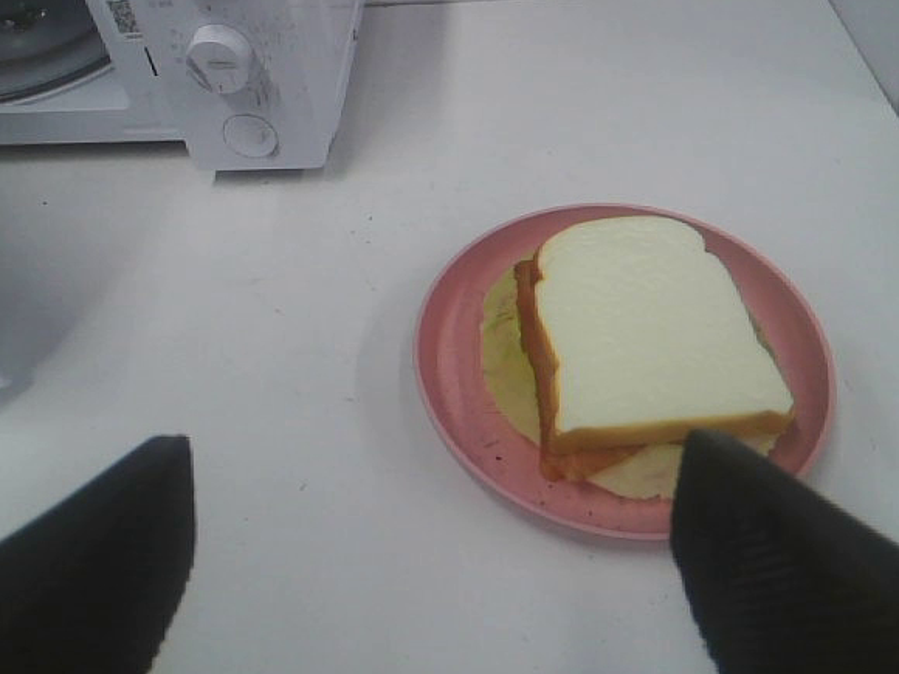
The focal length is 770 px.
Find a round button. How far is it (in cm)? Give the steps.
Location: (250, 135)
Opposite edges: (223, 136), (276, 136)
Apparent span = 276 - 223 = 53 px
Real span ≈ 3.5 cm
Distance = focal length × real span / apparent span = 770 × 3.5 / 53 = 50.8 cm
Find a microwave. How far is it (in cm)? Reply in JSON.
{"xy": [214, 47], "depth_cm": 44.4}
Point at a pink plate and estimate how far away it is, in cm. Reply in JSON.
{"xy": [498, 456], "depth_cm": 39.1}
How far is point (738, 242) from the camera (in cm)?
44.0
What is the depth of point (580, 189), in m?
0.522
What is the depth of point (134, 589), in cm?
9.7
